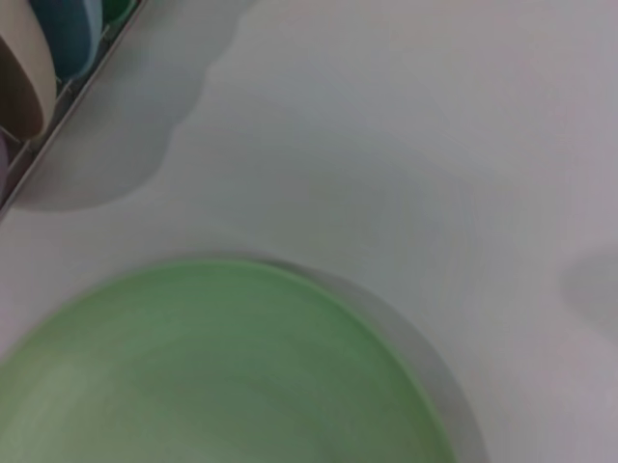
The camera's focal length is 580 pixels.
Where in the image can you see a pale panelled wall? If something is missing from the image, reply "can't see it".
can't see it
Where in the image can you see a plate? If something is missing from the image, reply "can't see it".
(222, 372)
